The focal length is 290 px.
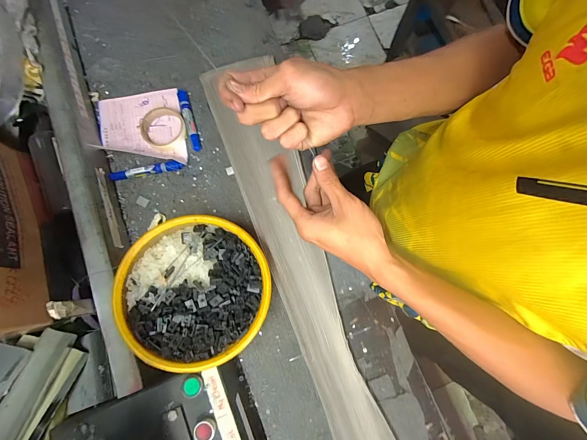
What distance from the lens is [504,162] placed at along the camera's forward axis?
22.4cm

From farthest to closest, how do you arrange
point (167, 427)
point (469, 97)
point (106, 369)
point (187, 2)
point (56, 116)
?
point (187, 2), point (56, 116), point (106, 369), point (167, 427), point (469, 97)

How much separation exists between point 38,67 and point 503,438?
78.04 inches

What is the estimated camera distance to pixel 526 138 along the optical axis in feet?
0.69

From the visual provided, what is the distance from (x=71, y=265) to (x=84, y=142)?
0.22m

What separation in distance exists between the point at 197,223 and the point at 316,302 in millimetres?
250

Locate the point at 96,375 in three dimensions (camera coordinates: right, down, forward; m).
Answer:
(-0.303, 0.239, 0.438)

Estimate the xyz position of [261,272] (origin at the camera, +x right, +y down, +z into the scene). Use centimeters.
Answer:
(-5.4, 8.7, 47.7)

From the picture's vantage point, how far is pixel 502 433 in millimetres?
1259

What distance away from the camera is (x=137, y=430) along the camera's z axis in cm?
40.5

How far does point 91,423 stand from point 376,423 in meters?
0.43

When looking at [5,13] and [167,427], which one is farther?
[5,13]

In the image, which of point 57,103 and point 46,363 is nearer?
point 46,363

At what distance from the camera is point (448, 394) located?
51.61 inches

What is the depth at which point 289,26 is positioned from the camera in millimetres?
1707

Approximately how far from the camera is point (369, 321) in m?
0.52

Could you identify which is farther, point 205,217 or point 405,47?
point 405,47

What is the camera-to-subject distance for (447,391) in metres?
1.32

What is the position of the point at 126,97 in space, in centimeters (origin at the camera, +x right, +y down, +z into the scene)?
(-34.6, -25.3, 59.0)

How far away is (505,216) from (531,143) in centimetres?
5.5

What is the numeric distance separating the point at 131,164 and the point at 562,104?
622 mm

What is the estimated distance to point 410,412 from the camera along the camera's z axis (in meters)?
0.48

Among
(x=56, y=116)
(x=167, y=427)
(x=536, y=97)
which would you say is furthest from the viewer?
(x=56, y=116)
